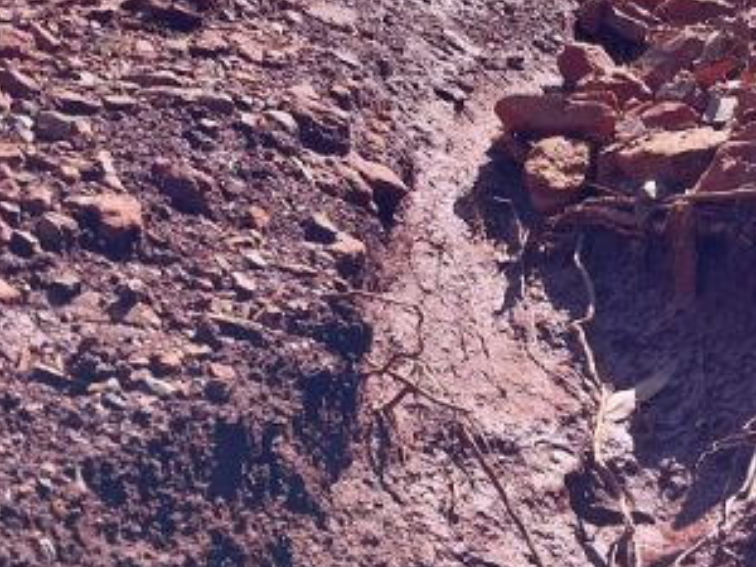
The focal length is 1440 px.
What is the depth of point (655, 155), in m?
4.219
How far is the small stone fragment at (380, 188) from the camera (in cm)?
423.8
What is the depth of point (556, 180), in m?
4.414
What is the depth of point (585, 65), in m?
5.125
